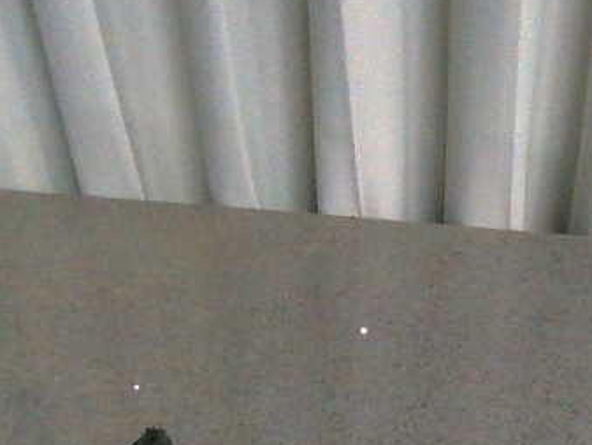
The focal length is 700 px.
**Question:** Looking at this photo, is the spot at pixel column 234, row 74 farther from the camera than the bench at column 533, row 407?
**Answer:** yes

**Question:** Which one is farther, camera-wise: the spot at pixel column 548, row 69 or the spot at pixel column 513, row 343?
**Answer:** spot at pixel column 548, row 69

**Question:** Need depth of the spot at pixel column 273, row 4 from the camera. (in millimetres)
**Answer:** 668

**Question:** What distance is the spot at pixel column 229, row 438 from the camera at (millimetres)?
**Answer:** 449

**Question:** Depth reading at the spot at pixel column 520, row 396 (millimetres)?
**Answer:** 461

